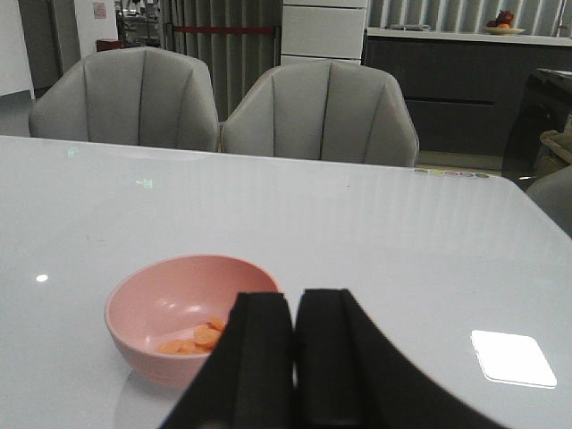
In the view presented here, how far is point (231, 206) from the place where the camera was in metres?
0.659

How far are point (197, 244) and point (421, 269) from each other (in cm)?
27.1

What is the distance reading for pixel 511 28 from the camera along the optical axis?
3016 millimetres

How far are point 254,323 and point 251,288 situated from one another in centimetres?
30.5

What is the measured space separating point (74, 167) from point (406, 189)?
0.585 meters

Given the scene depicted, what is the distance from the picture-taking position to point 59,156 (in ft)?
2.769

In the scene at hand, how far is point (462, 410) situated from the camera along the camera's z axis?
6.9 cm

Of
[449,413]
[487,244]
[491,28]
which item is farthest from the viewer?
[491,28]

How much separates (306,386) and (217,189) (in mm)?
652

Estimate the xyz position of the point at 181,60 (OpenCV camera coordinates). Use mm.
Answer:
(-272, -386, 1186)

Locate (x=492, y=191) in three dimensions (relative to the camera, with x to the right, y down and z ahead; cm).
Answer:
(36.2, -2.2, 76.9)

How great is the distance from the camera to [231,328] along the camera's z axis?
0.096 metres

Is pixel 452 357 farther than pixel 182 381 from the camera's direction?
Yes

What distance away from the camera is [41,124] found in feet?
3.658

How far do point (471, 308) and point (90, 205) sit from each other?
0.521m

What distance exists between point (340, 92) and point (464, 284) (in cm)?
75.1

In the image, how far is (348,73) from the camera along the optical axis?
114.0cm

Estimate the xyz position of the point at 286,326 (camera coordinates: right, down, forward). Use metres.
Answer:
(0.001, 0.027, 0.097)

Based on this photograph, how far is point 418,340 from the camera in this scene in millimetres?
402

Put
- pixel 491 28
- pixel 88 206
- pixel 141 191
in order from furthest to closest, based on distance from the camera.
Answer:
pixel 491 28 → pixel 141 191 → pixel 88 206

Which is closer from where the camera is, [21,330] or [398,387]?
[398,387]

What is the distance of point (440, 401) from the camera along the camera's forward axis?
7.1 cm

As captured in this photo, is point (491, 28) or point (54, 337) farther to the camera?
point (491, 28)
